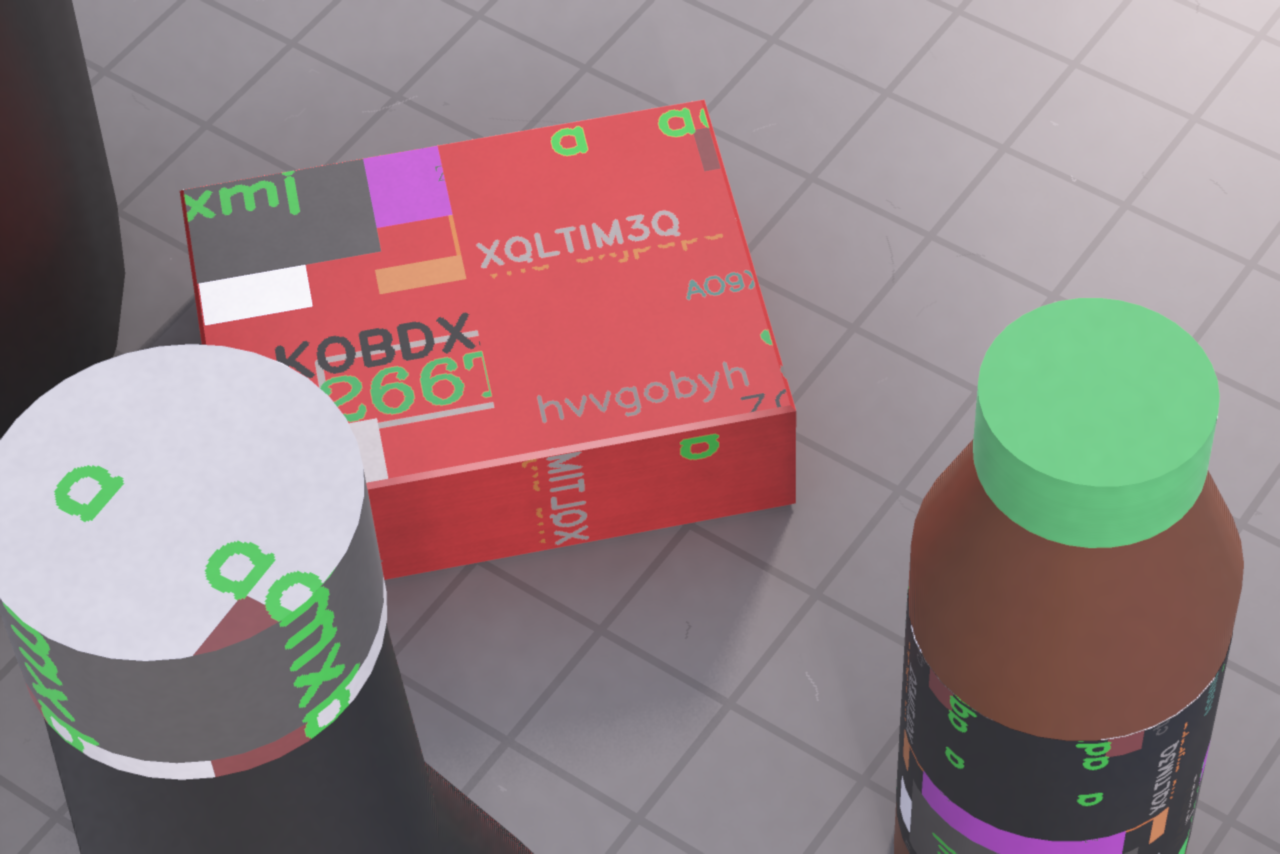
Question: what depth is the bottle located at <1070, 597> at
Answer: 0.389 m

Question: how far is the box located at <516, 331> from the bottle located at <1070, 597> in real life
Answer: 0.145 m

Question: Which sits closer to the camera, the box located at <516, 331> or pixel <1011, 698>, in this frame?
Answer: pixel <1011, 698>

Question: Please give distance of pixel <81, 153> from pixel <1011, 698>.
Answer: 0.198 m

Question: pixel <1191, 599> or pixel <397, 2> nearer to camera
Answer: pixel <1191, 599>

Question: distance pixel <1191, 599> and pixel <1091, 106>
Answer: 0.194 m

